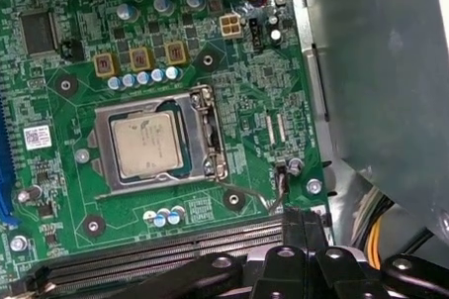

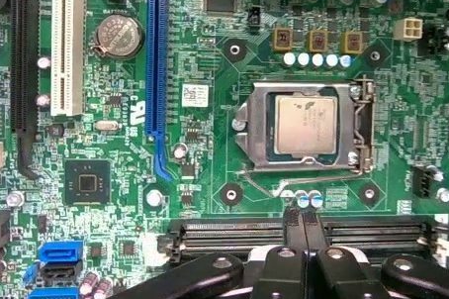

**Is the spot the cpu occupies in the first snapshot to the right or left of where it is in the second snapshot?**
left

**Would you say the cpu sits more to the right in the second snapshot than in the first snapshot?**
yes

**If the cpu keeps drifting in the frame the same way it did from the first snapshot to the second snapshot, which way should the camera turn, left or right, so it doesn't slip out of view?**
right

